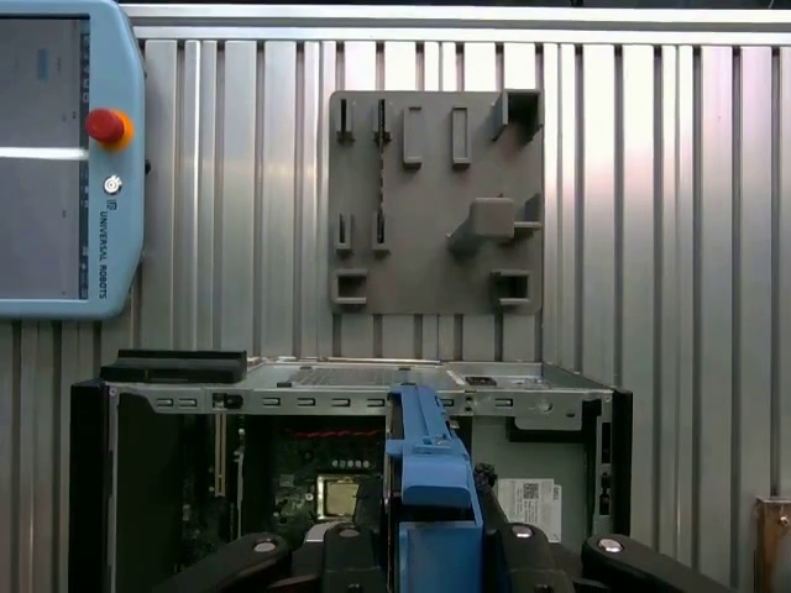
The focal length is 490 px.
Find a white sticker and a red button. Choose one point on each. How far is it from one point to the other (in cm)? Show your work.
White sticker: at (528, 500), depth: about 32.6 cm
Red button: at (105, 126), depth: about 42.1 cm
Difference across the image: about 44.4 cm
Depth difference = 42.1 - 32.6 = 9.5 cm
Straight-line distance = sqrt(difference across the image^2 + depth difference^2) = sqrt(44.4^2 + 9.5^2) = 45.4 cm
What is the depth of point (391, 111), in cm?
46.7
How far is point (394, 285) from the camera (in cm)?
47.5
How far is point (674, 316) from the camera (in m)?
0.483
